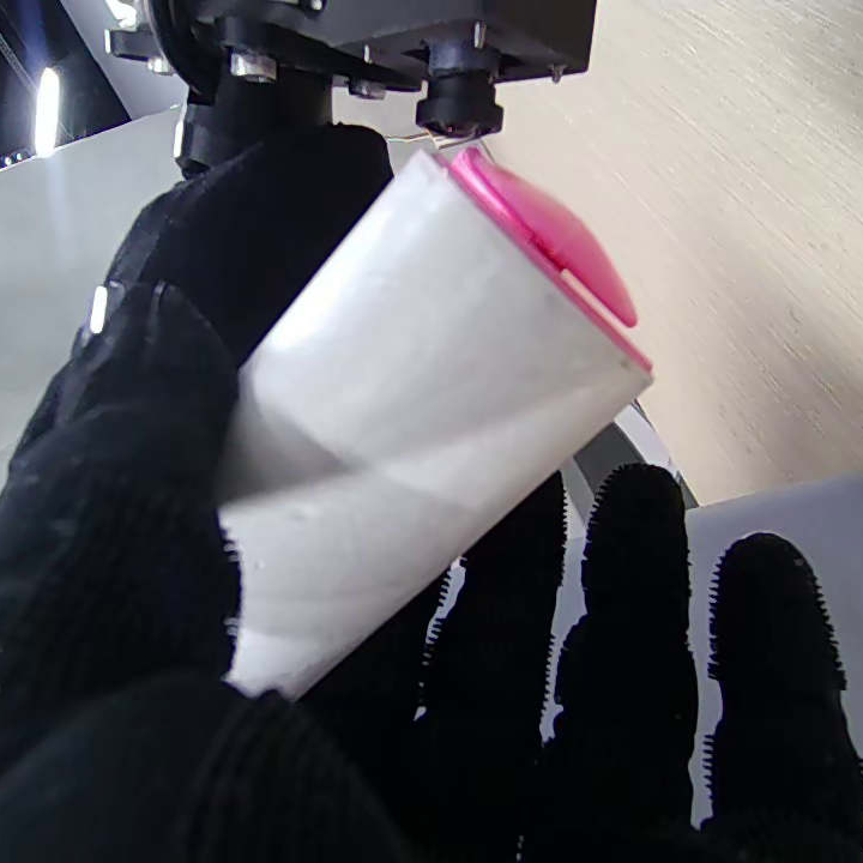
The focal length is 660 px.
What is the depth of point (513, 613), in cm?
13.1
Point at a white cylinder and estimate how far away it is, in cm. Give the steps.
Position in the image: (435, 375)
Edge pixels: (264, 342), (468, 545)
Span in the image = sqrt((468 - 264)^2 + (545 - 342)^2) = 288 px
Physical span: about 4.6 cm
Depth = focal length * physical span / span in the image = 660 * 4.6 / 288 = 10.5 cm
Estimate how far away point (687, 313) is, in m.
0.421
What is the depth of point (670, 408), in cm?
49.8
